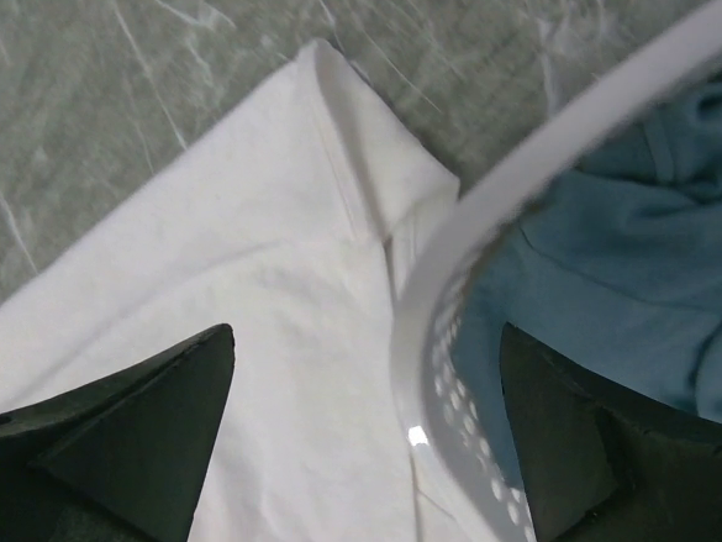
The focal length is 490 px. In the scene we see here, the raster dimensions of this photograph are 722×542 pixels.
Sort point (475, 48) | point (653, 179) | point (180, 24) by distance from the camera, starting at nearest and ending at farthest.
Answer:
point (653, 179) < point (475, 48) < point (180, 24)

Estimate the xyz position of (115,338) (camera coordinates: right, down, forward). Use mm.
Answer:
(-139, 39, 279)

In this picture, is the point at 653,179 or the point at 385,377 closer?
the point at 653,179

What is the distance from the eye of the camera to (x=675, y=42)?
0.408 ft

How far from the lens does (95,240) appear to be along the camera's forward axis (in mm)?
270

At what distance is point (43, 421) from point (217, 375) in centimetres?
6.2

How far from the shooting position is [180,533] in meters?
0.113

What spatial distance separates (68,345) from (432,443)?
0.764 ft

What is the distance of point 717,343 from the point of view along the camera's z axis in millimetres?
167

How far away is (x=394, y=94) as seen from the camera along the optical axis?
225 millimetres

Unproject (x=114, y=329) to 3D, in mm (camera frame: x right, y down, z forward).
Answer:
(-139, 33, 279)

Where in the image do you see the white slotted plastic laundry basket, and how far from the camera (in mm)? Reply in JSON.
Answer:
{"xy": [470, 219], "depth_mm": 144}

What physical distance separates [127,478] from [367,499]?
0.587 feet

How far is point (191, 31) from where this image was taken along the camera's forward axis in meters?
0.239

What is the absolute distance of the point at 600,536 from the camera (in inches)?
3.05

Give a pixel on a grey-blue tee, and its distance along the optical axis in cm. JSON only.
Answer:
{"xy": [631, 231], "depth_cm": 16.1}

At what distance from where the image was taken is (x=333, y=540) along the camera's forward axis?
0.256 meters

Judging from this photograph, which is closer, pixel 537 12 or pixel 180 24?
pixel 537 12

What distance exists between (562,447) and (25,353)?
31.3 cm
